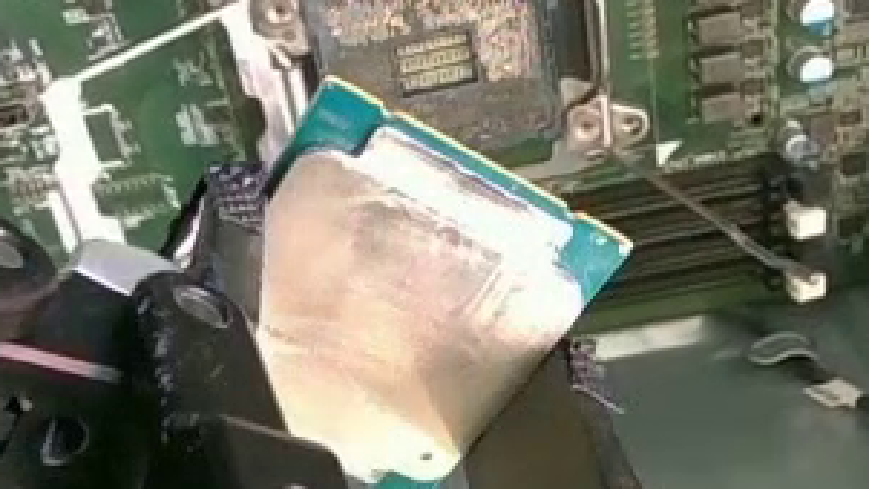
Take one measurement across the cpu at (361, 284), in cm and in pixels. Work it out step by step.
Physical size ~ 4.0 cm
Opposite edges: (261, 229), (525, 376)
Size in the image = sqrt((525 - 261)**2 + (376 - 229)**2) = 302 px
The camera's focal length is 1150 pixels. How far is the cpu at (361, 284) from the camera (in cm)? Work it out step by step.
Depth = focal length * physical size / size in the image = 1150 * 4.0 / 302 = 15.2 cm
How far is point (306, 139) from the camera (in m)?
0.14
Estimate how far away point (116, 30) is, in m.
0.29
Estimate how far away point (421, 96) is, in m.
0.29
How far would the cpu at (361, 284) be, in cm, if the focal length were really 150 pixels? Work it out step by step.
Depth = focal length * physical size / size in the image = 150 * 4.0 / 302 = 2.0 cm
